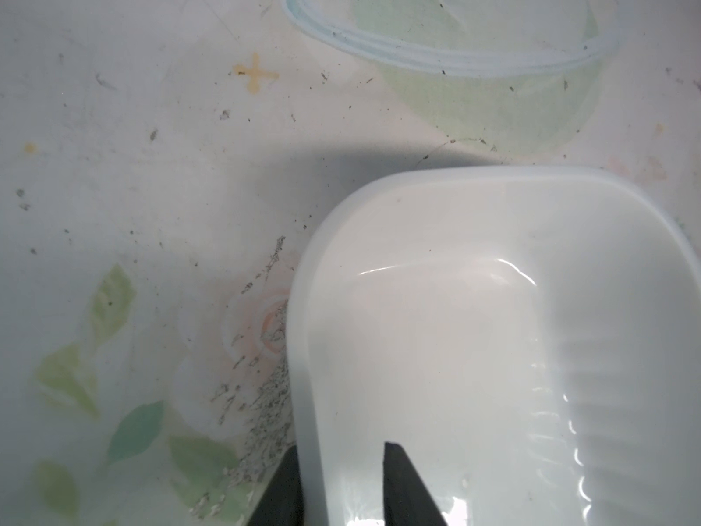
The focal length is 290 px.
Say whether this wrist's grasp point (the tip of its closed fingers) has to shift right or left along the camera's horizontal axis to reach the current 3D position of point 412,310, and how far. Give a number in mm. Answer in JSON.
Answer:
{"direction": "right", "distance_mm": 34}

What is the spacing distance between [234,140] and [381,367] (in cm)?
13.5

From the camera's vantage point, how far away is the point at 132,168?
145 millimetres

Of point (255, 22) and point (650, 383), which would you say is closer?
point (650, 383)

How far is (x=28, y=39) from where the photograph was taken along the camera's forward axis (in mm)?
148

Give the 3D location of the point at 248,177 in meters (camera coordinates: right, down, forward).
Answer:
(-0.054, -0.041, 0.156)

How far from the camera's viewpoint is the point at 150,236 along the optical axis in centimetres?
14.0

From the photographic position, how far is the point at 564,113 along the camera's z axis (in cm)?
21.5

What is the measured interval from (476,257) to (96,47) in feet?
0.73

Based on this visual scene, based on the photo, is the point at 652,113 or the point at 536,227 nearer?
the point at 536,227

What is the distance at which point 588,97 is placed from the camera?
0.733ft

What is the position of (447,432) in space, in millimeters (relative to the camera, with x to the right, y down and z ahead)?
(48, 79, 143)

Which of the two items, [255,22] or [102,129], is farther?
[255,22]

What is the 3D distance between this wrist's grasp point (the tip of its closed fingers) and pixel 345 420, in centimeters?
4.4

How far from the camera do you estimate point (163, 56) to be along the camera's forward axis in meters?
0.16

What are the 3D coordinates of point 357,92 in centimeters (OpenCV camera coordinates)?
(0.4, -9.5, 18.2)

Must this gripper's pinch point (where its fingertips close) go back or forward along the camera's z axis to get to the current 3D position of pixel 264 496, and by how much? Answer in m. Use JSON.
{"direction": "back", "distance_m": 0.024}

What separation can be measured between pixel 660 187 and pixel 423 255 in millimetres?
202

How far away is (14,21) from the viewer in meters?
0.15

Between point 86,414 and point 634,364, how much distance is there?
0.25 meters

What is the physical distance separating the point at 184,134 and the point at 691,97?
374 millimetres

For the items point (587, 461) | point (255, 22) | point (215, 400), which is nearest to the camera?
point (215, 400)

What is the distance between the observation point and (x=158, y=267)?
13.7 cm

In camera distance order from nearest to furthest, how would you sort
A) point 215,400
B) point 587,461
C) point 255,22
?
point 215,400 → point 587,461 → point 255,22

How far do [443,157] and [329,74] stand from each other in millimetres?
82

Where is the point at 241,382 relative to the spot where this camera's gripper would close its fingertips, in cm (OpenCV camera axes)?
(-4.9, -0.3, 4.2)

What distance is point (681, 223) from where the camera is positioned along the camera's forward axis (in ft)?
0.72
